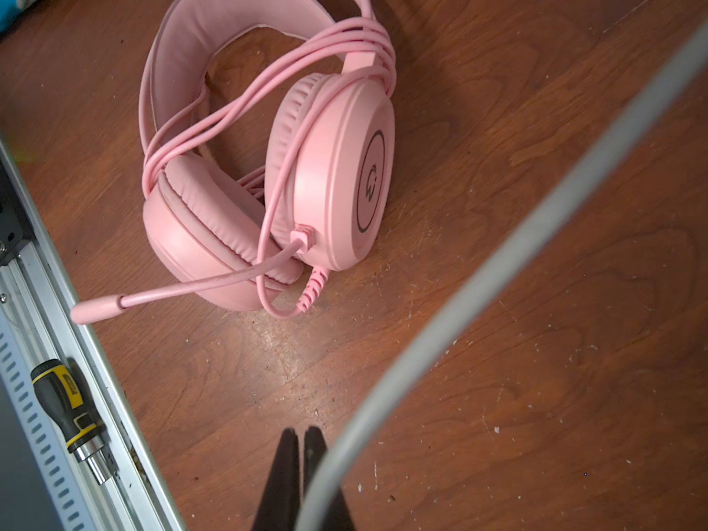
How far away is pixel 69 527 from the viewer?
0.277 m

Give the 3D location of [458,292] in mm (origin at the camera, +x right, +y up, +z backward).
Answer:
(67, -17, -232)

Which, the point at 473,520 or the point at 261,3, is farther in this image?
the point at 473,520

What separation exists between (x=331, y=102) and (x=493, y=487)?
9.59 inches

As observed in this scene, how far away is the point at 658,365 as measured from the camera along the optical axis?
0.219 metres

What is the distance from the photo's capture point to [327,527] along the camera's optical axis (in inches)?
2.66

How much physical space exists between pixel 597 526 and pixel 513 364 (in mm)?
98

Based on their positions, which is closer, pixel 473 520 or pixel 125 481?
pixel 473 520

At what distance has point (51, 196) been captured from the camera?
0.919 ft

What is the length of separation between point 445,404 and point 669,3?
0.257 meters

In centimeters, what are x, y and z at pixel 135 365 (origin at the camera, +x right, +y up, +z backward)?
(-20.2, -8.6, -26.9)

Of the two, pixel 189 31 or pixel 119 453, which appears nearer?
pixel 189 31

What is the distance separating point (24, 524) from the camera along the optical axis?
28.5cm

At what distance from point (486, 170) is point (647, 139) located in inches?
3.28

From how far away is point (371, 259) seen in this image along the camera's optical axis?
0.239 meters

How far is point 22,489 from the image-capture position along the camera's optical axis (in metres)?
0.285

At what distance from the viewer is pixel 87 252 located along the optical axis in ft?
0.902

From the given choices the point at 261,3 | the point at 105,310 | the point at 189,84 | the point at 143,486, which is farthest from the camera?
the point at 143,486

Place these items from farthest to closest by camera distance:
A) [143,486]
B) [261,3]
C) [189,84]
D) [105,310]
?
[143,486] > [189,84] > [261,3] > [105,310]

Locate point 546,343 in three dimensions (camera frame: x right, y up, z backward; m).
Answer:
(0.117, -0.046, -0.226)

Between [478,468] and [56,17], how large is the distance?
0.525 metres

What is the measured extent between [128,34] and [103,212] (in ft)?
0.513

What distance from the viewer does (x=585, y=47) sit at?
221 millimetres
